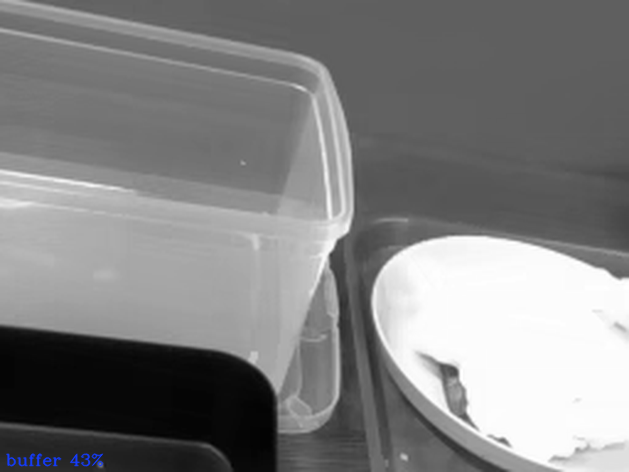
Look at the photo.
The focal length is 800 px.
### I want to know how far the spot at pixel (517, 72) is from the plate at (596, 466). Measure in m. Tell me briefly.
Around 0.356 meters.

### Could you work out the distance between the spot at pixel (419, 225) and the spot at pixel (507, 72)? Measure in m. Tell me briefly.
approx 0.197 meters

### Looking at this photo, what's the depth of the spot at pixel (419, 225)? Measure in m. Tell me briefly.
Looks like 0.493 meters.

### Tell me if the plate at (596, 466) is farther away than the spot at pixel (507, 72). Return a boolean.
false

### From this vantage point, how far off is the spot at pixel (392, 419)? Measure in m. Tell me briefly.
Somewhere near 0.361 meters.

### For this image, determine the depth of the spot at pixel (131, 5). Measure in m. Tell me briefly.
Roughly 0.577 meters.

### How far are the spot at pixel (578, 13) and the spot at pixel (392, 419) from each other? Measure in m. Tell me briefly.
About 0.386 meters apart.

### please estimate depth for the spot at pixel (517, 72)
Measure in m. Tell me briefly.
0.621 meters or so.

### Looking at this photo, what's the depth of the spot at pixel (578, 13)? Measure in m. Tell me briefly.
About 0.598 meters from the camera.

